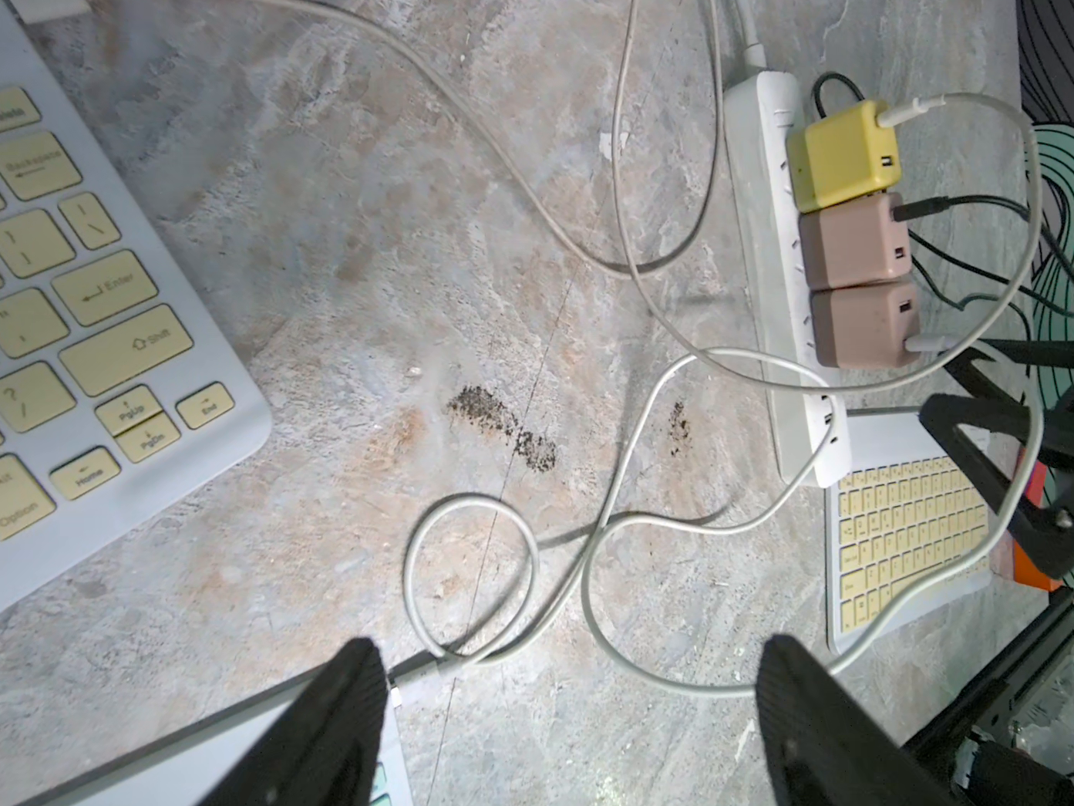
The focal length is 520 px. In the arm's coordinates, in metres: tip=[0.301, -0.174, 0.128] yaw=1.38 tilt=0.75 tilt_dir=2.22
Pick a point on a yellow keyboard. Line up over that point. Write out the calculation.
Yellow keyboard: pixel (50, 397)
Where the gripper would land: (396, 522)
Gap right in the picture ~ -0.101 m
Gap up in the picture ~ 0.046 m
Picture right, in the arm's axes = (cos(yaw), sin(yaw)) = (cos(1.38), sin(1.38)) = (0.190, 0.982)
Picture up, in the arm's axes = (-sin(yaw), cos(yaw)) = (-0.982, 0.190)
Move = gap right * picture right + gap up * picture up = -0.101 * (0.190, 0.982) + 0.046 * (-0.982, 0.190) = (-0.064, -0.090) m
Goal = tip + move = (0.301, -0.174) + (-0.064, -0.090) = (0.237, -0.264) m
Distance to move = sqrt((-0.064)**2 + (-0.090)**2) = 0.110 m
Lined up to begin with (within 0.02 m)? 0.110 >= 0.02, so no
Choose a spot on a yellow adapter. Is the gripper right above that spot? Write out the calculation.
Yellow adapter: pixel (842, 153)
Where the gripper would land: (396, 522)
Gap right in the picture ~ 0.213 m
Gap up in the picture ~ 0.165 m
Picture right, in the arm's axes = (cos(yaw), sin(yaw)) = (cos(1.38), sin(1.38)) = (0.190, 0.982)
Picture up, in the arm's axes = (-sin(yaw), cos(yaw)) = (-0.982, 0.190)
Move = gap right * picture right + gap up * picture up = 0.213 * (0.190, 0.982) + 0.165 * (-0.982, 0.190) = (-0.122, 0.241) m
Goal = tip + move = (0.301, -0.174) + (-0.122, 0.241) = (0.179, 0.067) m
Distance to move = sqrt((-0.122)**2 + 0.241**2) = 0.270 m
Lined up (within 0.02 m)? 0.270 >= 0.02, so no
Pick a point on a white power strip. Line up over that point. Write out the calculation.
White power strip: pixel (765, 111)
Where the gripper would land: (396, 522)
Gap right in the picture ~ 0.188 m
Gap up in the picture ~ 0.192 m
Picture right, in the arm's axes = (cos(yaw), sin(yaw)) = (cos(1.38), sin(1.38)) = (0.190, 0.982)
Picture up, in the arm's axes = (-sin(yaw), cos(yaw)) = (-0.982, 0.190)
Move = gap right * picture right + gap up * picture up = 0.188 * (0.190, 0.982) + 0.192 * (-0.982, 0.190) = (-0.153, 0.221) m
Goal = tip + move = (0.301, -0.174) + (-0.153, 0.221) = (0.148, 0.047) m
Distance to move = sqrt((-0.153)**2 + 0.221**2) = 0.269 m
Lined up to begin with (within 0.02 m)? 0.269 >= 0.02, so no
